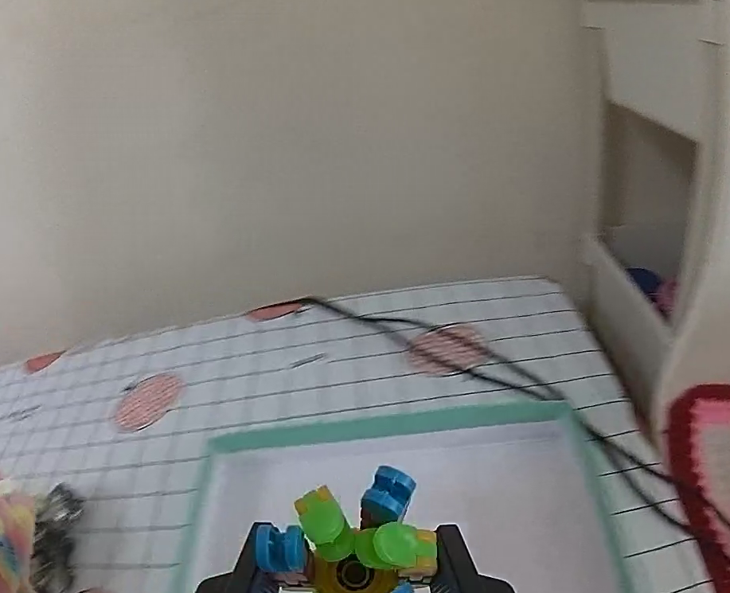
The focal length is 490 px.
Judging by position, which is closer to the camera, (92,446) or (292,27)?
(92,446)

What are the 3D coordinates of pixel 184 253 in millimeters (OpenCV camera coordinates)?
(-212, -58, 557)

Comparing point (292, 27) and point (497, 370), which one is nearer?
point (497, 370)

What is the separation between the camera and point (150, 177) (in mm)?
507

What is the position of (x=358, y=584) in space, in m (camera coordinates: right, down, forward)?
(-0.001, 0.062, 0.093)

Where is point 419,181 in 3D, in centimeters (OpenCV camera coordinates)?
(5.7, -12.4, 51.0)

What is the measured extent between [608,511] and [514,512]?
0.175 feet

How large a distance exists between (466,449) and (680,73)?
32.1 cm

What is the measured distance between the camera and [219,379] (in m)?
0.388

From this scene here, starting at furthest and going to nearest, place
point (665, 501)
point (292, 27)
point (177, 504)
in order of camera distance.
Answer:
1. point (292, 27)
2. point (177, 504)
3. point (665, 501)

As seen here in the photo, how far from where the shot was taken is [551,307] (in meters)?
0.405

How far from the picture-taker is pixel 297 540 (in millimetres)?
94

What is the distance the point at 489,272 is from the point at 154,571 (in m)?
0.458

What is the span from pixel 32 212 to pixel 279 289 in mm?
344

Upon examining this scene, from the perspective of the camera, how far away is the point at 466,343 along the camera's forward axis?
379mm

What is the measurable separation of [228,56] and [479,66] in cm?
24.3

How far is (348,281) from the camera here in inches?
22.51

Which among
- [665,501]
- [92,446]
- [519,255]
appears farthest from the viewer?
[519,255]

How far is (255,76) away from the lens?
456mm

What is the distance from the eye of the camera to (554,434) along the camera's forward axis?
0.912 ft

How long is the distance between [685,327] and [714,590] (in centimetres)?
14.9

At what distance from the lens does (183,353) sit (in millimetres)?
429

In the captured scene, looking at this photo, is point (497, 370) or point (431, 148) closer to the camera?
point (497, 370)
